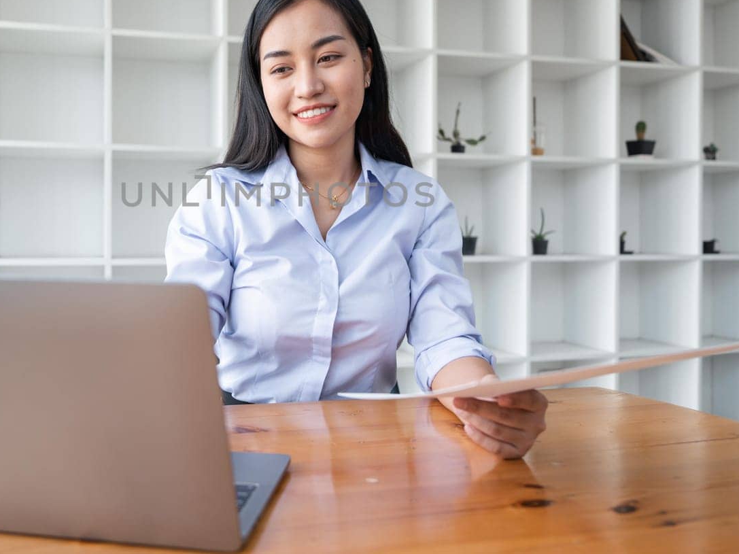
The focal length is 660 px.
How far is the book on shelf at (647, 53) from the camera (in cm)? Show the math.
Edges: (620, 16), (675, 63)
Physical span ≈ 31.0 cm
Apparent span = √((675 − 620)² + (63 − 16)²) = 72 px
Distance from the camera = focal length × physical span ÷ apparent span = 660 × 31.0 ÷ 72 = 284.2 cm
